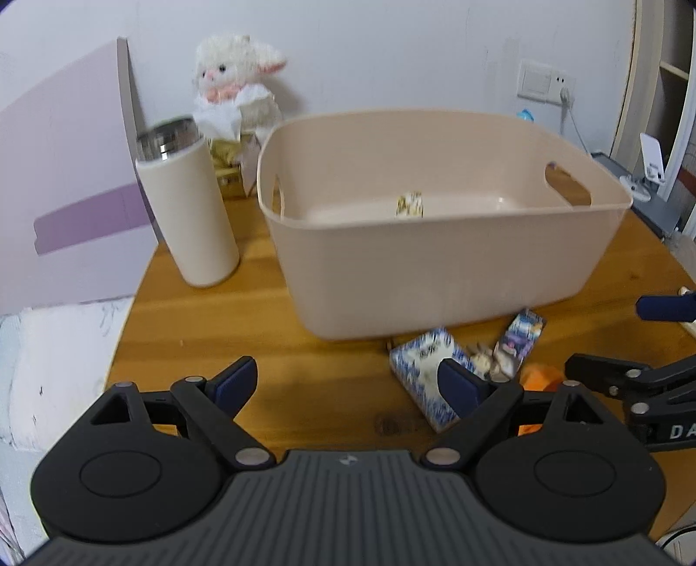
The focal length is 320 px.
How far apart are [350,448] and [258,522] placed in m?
0.162

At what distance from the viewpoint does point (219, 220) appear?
0.889 feet

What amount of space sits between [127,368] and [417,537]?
0.284 m

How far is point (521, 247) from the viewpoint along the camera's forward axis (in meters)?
0.179

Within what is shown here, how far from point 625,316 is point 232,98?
58.7 centimetres

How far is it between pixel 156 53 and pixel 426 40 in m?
0.507

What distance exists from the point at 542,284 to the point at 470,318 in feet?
0.209

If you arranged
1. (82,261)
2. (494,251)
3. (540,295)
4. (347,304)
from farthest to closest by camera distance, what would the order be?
(82,261) → (540,295) → (347,304) → (494,251)

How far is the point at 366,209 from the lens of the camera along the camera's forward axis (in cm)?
36.3

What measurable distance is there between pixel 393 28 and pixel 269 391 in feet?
1.982

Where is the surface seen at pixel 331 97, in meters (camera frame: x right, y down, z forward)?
(-0.034, -0.353, 0.542)

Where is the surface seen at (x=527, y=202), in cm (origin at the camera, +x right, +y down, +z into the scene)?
(21.5, -9.9, 34.2)

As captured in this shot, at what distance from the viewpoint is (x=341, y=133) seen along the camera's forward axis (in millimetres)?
307

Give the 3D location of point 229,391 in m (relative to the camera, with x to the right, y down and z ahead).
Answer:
(-0.044, 0.039, 0.108)

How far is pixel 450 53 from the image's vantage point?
0.490 metres

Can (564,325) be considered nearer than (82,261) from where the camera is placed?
Yes

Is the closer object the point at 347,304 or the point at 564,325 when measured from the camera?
the point at 347,304

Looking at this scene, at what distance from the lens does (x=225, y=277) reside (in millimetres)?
300

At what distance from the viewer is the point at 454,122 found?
1.024 ft

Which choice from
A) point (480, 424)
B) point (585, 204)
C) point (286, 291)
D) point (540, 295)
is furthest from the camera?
point (585, 204)

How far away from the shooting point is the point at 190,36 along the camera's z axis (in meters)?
0.402

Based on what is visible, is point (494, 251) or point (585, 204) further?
point (585, 204)

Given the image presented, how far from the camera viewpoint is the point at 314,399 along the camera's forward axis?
21.5 centimetres
